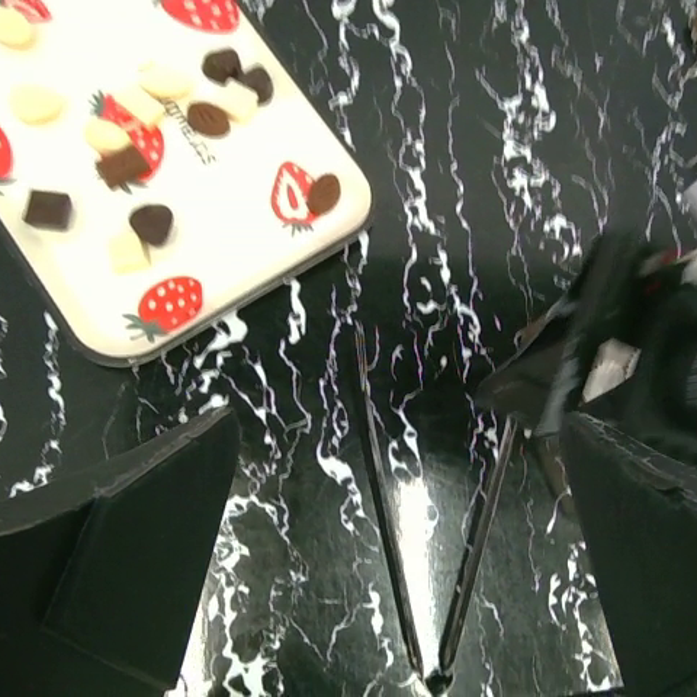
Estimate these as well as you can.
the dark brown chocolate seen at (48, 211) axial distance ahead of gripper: 26.9 centimetres
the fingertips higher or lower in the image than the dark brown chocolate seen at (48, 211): lower
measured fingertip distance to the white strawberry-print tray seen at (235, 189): 37.8 centimetres
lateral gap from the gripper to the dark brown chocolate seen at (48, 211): 26.8 centimetres to the left
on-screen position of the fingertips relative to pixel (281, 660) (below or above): above
